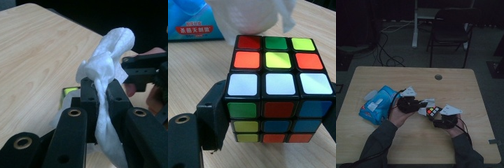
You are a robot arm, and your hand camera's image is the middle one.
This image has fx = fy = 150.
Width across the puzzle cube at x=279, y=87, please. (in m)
0.05

